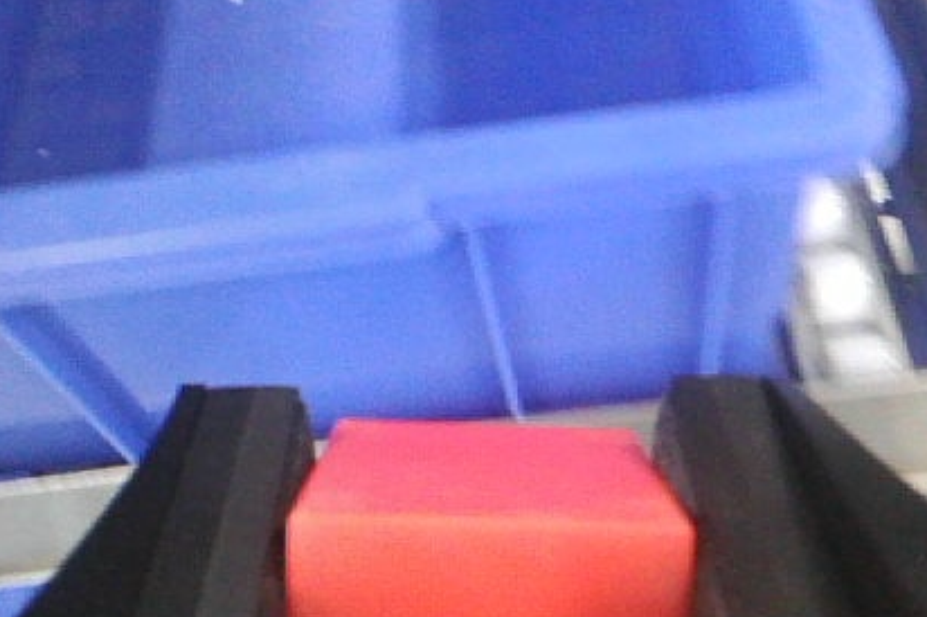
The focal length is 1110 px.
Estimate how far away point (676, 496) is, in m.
0.09
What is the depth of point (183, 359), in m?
0.36
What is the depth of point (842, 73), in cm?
27.4
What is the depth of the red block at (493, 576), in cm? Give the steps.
Real span ≈ 3.1 cm
Edges: (286, 576), (694, 576)
Span in the image = 694 - 286 = 408 px
Distance = focal length × real span / span in the image = 1110 × 3.1 / 408 = 8.4 cm
